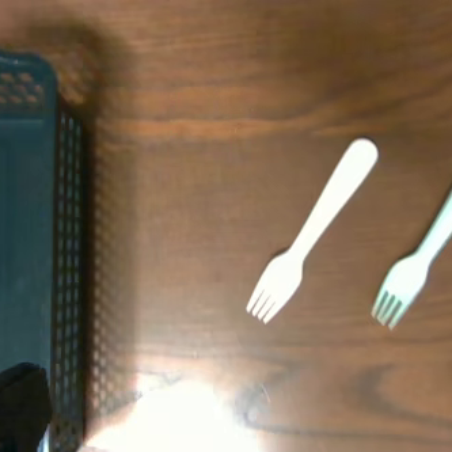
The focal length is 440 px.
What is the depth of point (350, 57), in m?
0.348
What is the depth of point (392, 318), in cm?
33.9
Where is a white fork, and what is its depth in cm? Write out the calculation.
Pixel: (278, 283)
Opposite edges: (257, 316), (367, 140)
Size in pixels = √((367 − 257)² + (316 − 140)²) = 208 px
True size ≈ 16.1 cm
Depth = focal length × true size / size in pixels = 440 × 16.1 / 208 = 34.1 cm
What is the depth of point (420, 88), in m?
0.345
